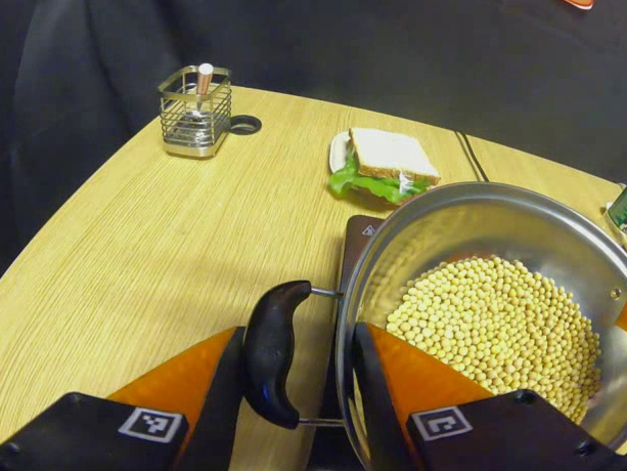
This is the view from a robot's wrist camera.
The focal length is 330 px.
From the lens, the point at <315, 24> is about 455 millimeters away.
From the lens, the point at <157, 41> is about 527 millimeters away.
From the lens, the point at <366, 112> is about 541 millimeters away.
From the lens, the point at <143, 254> is about 265 millimeters away.
From the lens, the point at <173, 80> is about 325 millimeters away.
